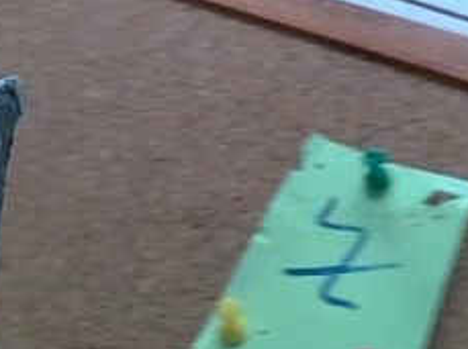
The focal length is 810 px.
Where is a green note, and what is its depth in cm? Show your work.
Position in the image: (346, 268)
Opposite edges: (245, 256), (433, 322)
Size in the image = √((433 - 245)² + (322 - 256)²) = 199 px
Actual size ≈ 4.9 cm
Depth = focal length · actual size / size in the image = 810 · 4.9 / 199 = 19.9 cm
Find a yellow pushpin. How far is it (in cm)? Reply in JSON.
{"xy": [231, 319], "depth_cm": 19.8}
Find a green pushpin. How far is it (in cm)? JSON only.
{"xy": [377, 176], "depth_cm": 21.9}
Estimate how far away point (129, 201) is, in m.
0.23
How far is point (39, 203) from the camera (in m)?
0.23
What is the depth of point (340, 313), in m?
0.20
